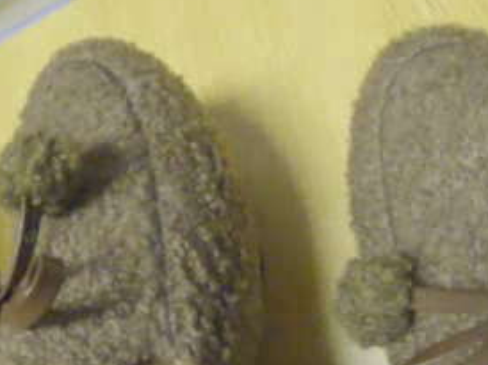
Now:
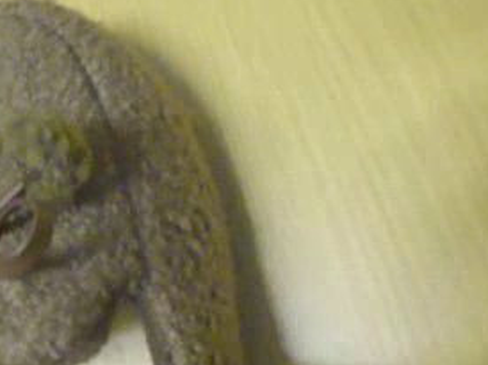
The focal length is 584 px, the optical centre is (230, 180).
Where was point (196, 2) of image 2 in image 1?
out of view
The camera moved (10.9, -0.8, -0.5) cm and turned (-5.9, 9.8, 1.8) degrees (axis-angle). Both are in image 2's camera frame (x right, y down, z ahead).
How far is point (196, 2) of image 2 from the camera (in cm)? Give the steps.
Same point in image 1: out of view, so can't triangulate
Estimated depth ≈ 22.0 cm
